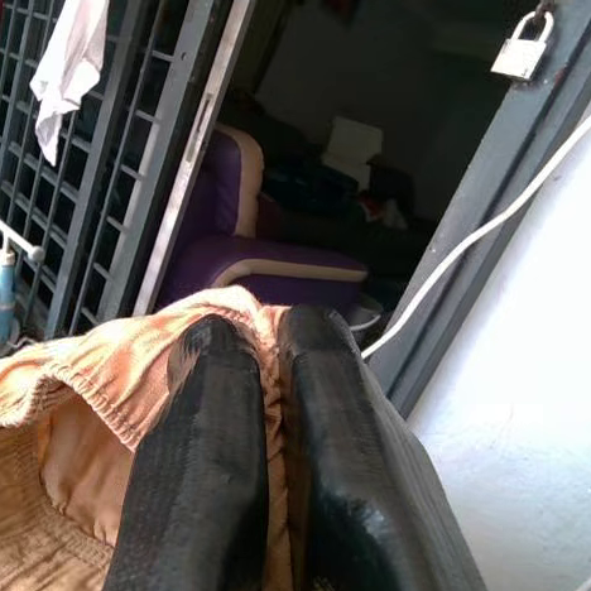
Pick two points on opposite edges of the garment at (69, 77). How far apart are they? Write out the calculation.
True size ~ 13.7 cm
Edge pixels: (38, 64), (91, 87)
Size in pixels = sqrt((91 - 38)**2 + (87 - 64)**2) = 58 px
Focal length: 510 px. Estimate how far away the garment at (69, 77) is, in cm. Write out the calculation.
Depth = focal length * true size / size in pixels = 510 * 13.7 / 58 = 120.5 cm
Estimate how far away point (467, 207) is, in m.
0.69
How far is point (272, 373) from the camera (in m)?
0.09
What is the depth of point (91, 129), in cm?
131.4
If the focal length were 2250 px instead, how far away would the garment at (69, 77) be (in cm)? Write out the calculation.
Depth = focal length * true size / size in pixels = 2250 * 13.7 / 58 = 531.5 cm
